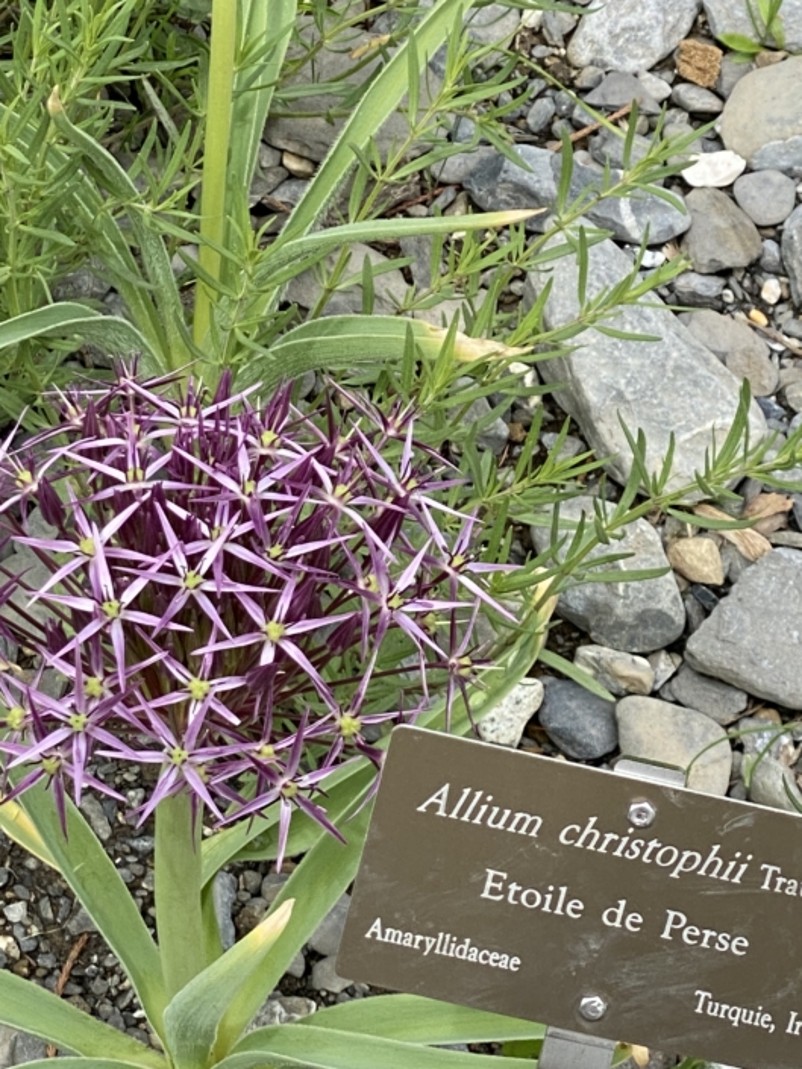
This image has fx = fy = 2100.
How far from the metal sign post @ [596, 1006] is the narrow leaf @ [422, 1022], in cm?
A string stretched from the narrow leaf @ [422, 1022] to the metal sign post @ [596, 1006] would measure 10.2 centimetres.
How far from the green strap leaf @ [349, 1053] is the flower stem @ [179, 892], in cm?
A string stretched from the flower stem @ [179, 892] to the green strap leaf @ [349, 1053] would measure 8.1 centimetres.
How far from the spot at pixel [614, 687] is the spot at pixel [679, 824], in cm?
A string stretched from the spot at pixel [679, 824] to the spot at pixel [614, 687] would measure 33.7 centimetres.
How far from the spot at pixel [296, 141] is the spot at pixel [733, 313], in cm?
A string stretched from the spot at pixel [733, 313] to the spot at pixel [296, 141] would measure 25.3 centimetres.
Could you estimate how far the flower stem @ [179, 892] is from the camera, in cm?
The flower stem @ [179, 892] appears at a camera distance of 72.2 centimetres.
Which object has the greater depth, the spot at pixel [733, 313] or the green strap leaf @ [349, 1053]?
Of the spot at pixel [733, 313] and the green strap leaf @ [349, 1053], the more distant from the viewpoint is the spot at pixel [733, 313].
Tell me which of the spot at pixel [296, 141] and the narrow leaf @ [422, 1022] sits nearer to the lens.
Looking at the spot at pixel [296, 141] and the narrow leaf @ [422, 1022], the camera sits closer to the narrow leaf @ [422, 1022].
